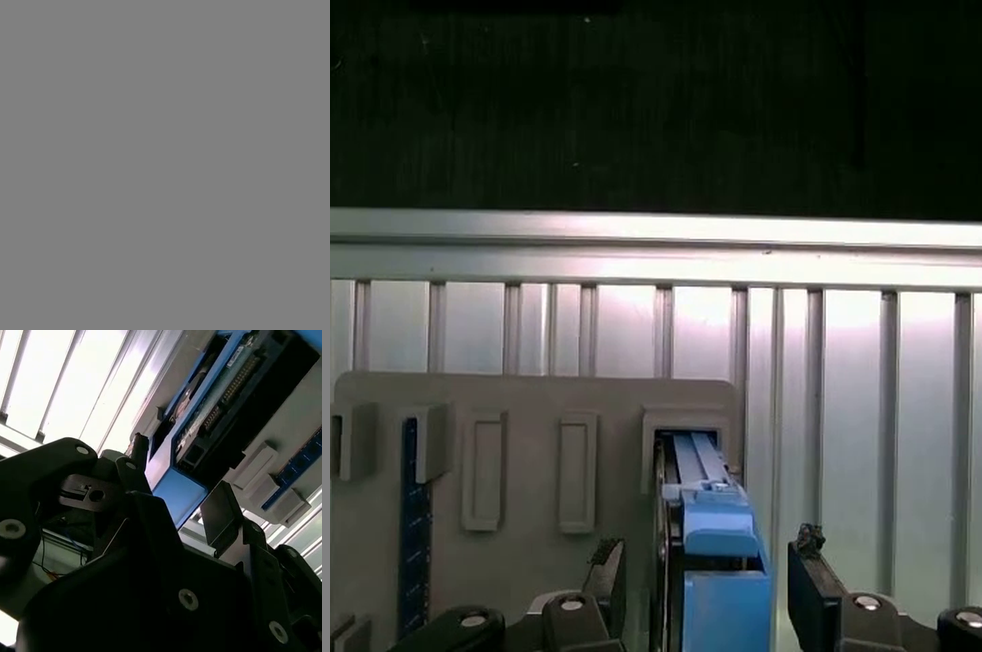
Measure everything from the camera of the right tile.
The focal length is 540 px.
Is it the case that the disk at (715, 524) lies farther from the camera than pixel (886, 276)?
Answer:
No.
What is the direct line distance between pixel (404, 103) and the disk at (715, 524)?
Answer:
roughly 118.7 centimeters
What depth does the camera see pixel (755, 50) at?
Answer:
Somewhere near 108.2 centimeters.
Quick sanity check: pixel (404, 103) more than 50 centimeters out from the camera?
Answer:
Yes.
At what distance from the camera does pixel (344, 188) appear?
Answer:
108.0 centimeters.
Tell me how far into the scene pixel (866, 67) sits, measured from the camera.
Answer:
The depth is 108.4 centimeters.
